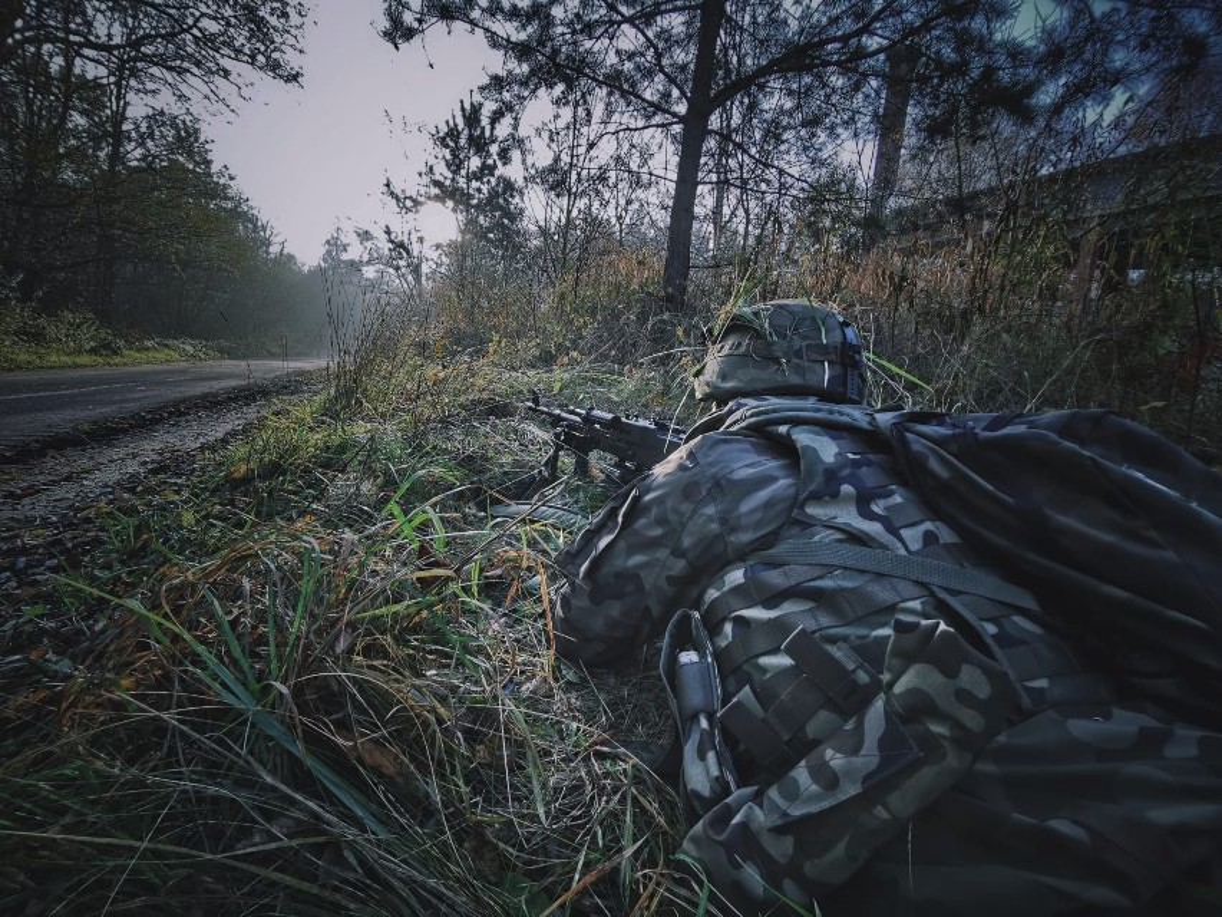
Not the pixel distance, the real one: how far is the rifle @ <605, 438> from the pouch on vest @ <696, 713> (centimetres)? Tell me briefly. -> Just about 66.8 centimeters.
Camera distance of the rifle (centimetres)? Tell me briefly. -> Close to 121.9 centimeters.
How far is the pouch on vest @ <696, 713> from me, looking through this camera (centimetres)? Tell me briefly. -> Roughly 63.2 centimeters.
How long is the pouch on vest @ <696, 713> in actual size (centimetres)? Answer in a sentence. -> My estimate is 20.7 centimeters.
